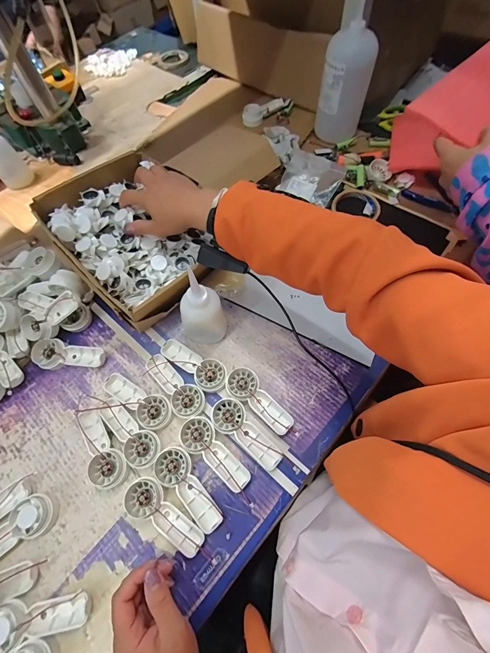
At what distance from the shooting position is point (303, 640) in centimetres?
22.6

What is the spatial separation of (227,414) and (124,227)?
30.8cm

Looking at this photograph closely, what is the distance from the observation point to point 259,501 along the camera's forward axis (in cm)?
37.9

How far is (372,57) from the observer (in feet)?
1.80

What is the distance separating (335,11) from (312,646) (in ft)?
3.19

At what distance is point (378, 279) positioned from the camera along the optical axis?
0.27 meters

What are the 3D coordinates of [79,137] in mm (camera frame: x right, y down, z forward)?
(-387, -443, 701)

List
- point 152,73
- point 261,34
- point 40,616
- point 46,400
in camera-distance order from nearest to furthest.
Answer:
point 40,616 < point 46,400 < point 261,34 < point 152,73

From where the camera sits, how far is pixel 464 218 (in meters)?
0.33

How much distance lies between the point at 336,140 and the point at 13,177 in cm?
71.4

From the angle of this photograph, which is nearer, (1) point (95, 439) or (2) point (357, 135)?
(1) point (95, 439)

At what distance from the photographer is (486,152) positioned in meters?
0.31

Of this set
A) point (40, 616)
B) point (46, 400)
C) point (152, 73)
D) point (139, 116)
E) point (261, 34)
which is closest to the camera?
point (40, 616)

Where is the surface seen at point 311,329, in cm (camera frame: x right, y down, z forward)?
(10.4, 0.4, 47.0)

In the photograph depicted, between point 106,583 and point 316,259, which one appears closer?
point 316,259

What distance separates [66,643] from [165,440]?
228mm

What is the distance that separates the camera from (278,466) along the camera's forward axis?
0.40 meters

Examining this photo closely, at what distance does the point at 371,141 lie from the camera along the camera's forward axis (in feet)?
2.19

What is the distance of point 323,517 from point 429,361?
0.17m

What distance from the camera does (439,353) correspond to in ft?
0.74

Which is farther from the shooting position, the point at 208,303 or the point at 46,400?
the point at 46,400

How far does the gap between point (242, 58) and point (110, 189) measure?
553 mm

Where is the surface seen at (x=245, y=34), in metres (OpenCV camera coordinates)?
(0.001, -0.668, 0.685)
